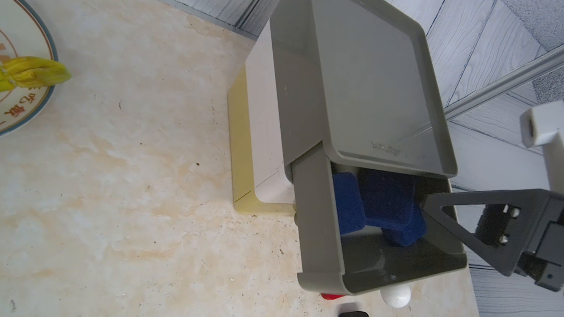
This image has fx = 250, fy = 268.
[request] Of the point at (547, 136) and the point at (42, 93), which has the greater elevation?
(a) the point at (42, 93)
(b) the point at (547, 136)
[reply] (b) the point at (547, 136)
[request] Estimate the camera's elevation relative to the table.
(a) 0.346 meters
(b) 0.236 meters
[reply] (a) 0.346 meters
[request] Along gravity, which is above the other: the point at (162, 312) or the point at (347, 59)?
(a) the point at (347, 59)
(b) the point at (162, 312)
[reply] (a) the point at (347, 59)
